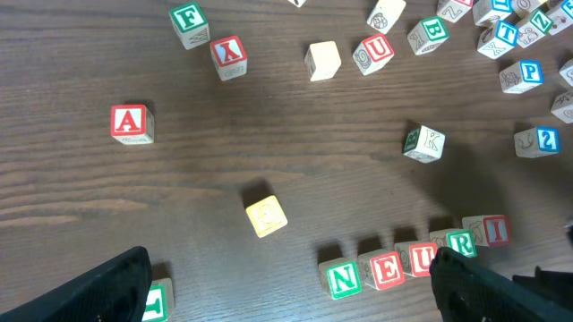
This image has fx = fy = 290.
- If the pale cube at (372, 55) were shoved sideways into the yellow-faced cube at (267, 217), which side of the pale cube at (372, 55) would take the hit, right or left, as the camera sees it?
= left
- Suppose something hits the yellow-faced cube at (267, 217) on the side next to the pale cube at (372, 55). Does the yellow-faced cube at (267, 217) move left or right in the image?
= left
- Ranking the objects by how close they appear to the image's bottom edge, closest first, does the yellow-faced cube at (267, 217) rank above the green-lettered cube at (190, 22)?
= yes
